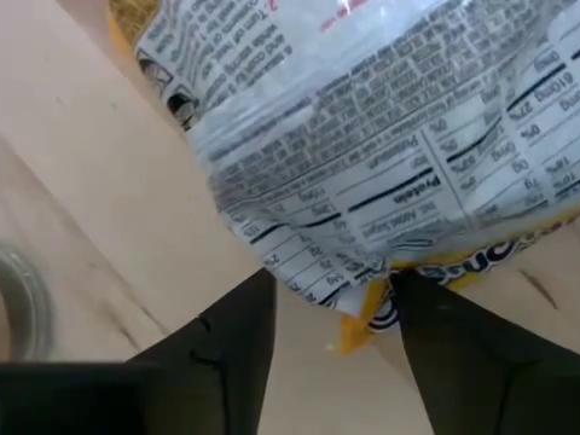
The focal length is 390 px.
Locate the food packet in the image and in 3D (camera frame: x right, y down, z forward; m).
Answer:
(423,158), at (0.023, -0.010, 0.066)

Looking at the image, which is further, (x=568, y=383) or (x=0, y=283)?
(x=0, y=283)

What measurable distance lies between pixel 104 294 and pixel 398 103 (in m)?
0.11

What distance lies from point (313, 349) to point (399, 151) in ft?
0.23

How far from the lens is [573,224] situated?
102 mm

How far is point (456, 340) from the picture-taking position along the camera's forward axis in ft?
0.23

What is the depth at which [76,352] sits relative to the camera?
0.13m

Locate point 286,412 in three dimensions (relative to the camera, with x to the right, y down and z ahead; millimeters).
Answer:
(-1, 57, 115)

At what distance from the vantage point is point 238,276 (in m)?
0.12

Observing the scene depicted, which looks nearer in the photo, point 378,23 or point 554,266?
point 378,23

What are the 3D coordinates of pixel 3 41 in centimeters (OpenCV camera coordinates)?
(-9.5, -5.9, 13.3)

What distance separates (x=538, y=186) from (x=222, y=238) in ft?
0.27

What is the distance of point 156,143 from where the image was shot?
12.3 cm

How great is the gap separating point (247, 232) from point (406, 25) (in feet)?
0.16

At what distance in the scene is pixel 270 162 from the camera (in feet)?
0.23

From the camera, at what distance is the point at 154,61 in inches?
3.16

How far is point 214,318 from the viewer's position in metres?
0.07

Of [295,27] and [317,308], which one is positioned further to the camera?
[317,308]
